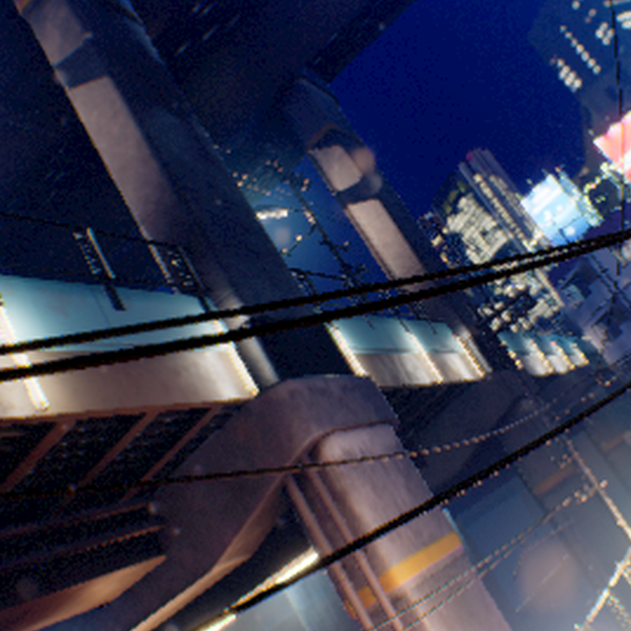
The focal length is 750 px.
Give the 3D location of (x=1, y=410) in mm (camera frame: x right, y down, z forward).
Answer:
(-4123, 1246, 10893)

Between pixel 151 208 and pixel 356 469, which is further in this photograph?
pixel 151 208

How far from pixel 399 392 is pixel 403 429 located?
604 centimetres

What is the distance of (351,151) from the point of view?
31.7 m

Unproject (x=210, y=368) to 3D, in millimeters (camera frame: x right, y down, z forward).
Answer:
(-1927, 993, 15153)

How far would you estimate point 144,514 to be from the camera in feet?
54.4

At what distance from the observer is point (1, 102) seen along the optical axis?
25.5 meters

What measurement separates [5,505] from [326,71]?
88.8 feet

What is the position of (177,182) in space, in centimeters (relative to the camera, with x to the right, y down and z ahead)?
(-302, -308, 1768)

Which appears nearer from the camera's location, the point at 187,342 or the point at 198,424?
the point at 187,342

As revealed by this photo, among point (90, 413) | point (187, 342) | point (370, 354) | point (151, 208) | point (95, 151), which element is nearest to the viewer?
point (187, 342)

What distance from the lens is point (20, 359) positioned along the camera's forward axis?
11.6 metres

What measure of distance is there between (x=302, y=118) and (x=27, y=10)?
14044 millimetres

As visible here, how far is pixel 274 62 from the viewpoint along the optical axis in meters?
30.6

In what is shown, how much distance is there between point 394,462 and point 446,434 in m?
11.7

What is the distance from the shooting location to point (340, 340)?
2031 cm

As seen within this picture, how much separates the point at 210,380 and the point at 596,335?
35.8 m

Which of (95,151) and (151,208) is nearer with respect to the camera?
(151,208)

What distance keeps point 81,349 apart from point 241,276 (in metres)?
4.87

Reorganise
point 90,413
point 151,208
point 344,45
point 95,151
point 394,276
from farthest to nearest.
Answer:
point 344,45 → point 95,151 → point 394,276 → point 151,208 → point 90,413

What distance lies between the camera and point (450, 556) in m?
15.9

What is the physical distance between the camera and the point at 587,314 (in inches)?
1764

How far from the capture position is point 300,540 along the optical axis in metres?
16.4
